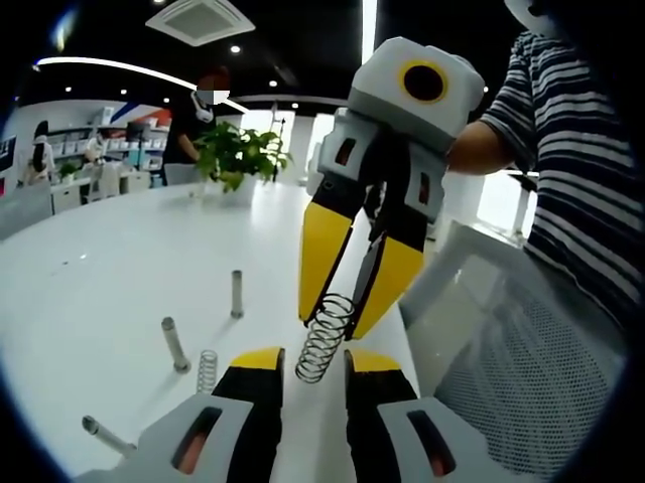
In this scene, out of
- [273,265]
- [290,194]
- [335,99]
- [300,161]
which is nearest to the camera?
[273,265]

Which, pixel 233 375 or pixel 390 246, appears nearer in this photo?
pixel 233 375

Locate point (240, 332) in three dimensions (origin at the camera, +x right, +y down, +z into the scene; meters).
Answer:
(-0.084, 0.088, 0.206)

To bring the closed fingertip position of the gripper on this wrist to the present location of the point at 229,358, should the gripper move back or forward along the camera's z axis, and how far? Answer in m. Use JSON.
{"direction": "forward", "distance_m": 0.055}

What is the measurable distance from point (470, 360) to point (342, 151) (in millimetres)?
248

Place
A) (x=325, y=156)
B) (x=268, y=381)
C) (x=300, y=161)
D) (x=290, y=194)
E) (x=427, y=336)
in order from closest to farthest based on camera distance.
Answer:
(x=268, y=381)
(x=325, y=156)
(x=427, y=336)
(x=290, y=194)
(x=300, y=161)

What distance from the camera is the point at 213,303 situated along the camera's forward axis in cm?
23.9

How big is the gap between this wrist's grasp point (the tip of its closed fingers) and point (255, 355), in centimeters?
4.3

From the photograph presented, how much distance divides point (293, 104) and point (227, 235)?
4818mm

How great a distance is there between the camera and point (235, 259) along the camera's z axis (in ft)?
1.190

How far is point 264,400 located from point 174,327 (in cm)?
11.1

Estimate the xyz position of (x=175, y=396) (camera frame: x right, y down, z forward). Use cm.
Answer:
(-11.6, 11.9, 11.2)

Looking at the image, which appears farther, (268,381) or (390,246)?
(390,246)

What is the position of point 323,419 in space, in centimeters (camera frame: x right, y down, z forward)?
(0.3, 13.4, 13.0)

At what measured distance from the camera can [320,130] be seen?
4125 millimetres

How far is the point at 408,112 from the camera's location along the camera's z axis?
9.1cm

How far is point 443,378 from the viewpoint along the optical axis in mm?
182

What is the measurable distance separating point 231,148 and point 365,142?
0.718 meters

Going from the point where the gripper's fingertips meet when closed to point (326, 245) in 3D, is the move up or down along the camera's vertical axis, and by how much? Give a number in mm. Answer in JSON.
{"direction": "up", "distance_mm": 61}

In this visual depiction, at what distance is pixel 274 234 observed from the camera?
52.0 cm

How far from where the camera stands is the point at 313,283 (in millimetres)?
109

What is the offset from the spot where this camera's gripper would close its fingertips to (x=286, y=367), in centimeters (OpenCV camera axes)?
(-3.4, 5.2, 6.1)

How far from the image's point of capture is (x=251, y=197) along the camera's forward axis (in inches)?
30.90

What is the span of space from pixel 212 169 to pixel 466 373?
2.920ft

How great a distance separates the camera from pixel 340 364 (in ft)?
0.624

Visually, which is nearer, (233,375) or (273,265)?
(233,375)

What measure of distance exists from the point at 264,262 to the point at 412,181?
30.9 centimetres
